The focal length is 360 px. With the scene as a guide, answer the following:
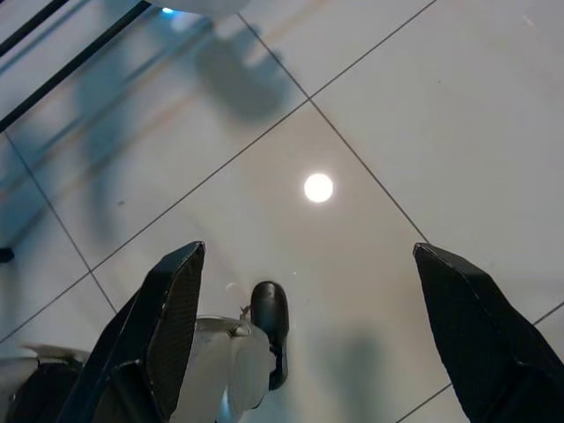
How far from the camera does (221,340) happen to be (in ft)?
0.936

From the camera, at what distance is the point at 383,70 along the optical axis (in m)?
0.671

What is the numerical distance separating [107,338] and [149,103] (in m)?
0.777

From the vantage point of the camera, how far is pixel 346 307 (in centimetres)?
61.7

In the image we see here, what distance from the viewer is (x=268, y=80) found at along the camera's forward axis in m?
0.708

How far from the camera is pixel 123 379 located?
67mm

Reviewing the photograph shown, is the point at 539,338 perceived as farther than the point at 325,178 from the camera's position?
No

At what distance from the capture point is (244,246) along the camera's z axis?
65.8cm

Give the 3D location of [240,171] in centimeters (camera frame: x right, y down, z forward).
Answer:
(-8.1, -6.6, 68.0)

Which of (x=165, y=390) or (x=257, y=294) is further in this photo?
(x=257, y=294)

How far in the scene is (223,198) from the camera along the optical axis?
0.679m

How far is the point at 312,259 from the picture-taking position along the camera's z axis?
63.6cm

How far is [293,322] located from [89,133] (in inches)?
23.80

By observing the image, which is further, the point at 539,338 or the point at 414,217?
the point at 414,217

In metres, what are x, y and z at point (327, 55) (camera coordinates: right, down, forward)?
(0.088, -0.293, 0.691)

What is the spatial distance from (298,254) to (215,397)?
0.392m

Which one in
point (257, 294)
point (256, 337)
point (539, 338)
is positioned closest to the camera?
point (539, 338)

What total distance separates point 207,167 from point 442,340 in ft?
2.104

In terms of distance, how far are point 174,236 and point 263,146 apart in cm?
24.3

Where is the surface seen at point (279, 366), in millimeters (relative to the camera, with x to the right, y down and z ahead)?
(-4, 270, 592)

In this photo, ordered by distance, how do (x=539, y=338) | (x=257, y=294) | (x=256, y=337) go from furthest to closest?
(x=257, y=294)
(x=256, y=337)
(x=539, y=338)

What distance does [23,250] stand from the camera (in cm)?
74.6

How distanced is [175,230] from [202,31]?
414 mm
